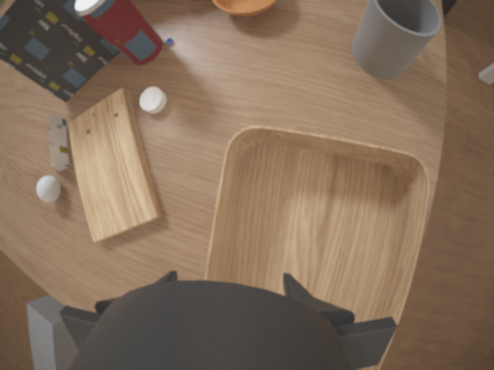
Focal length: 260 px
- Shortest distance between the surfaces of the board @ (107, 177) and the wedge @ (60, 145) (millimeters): 20 mm
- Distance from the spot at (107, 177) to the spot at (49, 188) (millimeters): 105 mm
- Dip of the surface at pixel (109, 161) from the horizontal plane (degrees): 0°
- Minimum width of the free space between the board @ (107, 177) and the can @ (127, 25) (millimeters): 39 mm
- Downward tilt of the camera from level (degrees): 81°
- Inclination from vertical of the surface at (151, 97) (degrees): 90°
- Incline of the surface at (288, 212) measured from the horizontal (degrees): 0°
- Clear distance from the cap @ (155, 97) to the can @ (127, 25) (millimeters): 45 mm
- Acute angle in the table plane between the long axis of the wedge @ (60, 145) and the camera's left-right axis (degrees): 75°
